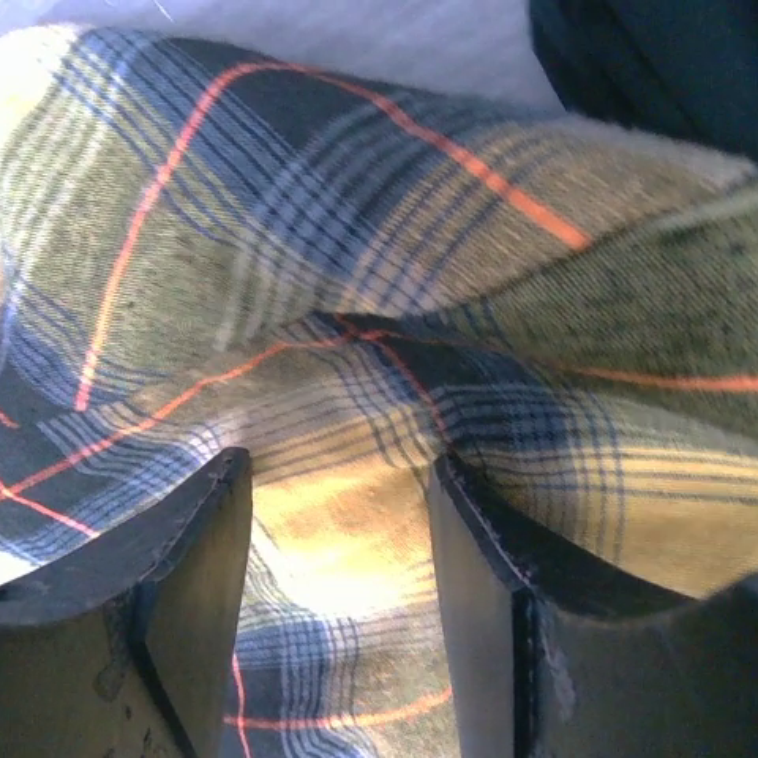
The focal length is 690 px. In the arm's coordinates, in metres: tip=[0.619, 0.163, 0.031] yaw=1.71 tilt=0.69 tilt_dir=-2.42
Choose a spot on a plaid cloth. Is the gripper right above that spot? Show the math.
Plaid cloth: at (116, 256)
Going straight down, the gripper lands at: (337, 469)
Error right in the image ≈ -0.029 m
Error up in the image ≈ 0.048 m
Image right, in the arm's axes = (cos(yaw), sin(yaw)) = (cos(1.71), sin(1.71)) = (-0.139, 0.990)
Image up, in the arm's axes = (-sin(yaw), cos(yaw)) = (-0.990, -0.139)
Move = error right * image right + error up * image up = -0.029 * (-0.139, 0.990) + 0.048 * (-0.990, -0.139) = (-0.043, -0.035) m
New position = tip + move = (0.619, 0.163) + (-0.043, -0.035) = (0.576, 0.128) m
Length of the move = sqrt((-0.043)^2 + (-0.035)^2) = 0.055 m
Lined up (within 0.02 m)? 0.055 >= 0.02, so no
